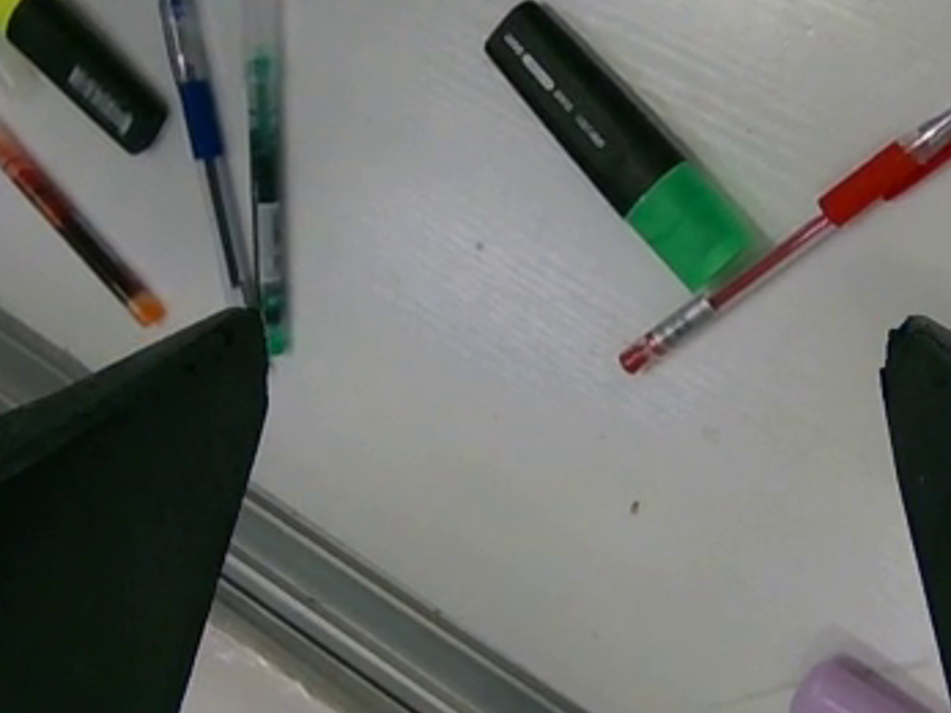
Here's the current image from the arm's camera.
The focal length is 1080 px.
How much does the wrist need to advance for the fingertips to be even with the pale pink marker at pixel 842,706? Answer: 1.1 centimetres
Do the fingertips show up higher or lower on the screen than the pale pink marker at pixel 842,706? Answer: higher
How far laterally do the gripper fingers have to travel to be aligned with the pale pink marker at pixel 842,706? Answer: right 7.6 centimetres
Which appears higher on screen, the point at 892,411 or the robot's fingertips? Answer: the robot's fingertips
